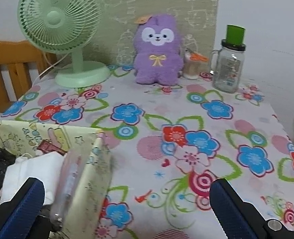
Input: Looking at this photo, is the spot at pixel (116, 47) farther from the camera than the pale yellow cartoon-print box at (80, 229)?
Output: Yes
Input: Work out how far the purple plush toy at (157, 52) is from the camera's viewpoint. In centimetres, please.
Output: 55.4cm.
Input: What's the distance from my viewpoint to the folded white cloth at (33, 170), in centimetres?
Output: Somewhere near 21.3cm.
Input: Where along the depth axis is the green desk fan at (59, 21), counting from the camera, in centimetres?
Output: That's 41.7cm.
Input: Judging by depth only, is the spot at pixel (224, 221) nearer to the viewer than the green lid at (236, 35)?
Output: Yes
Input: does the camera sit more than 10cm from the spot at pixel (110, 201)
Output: Yes
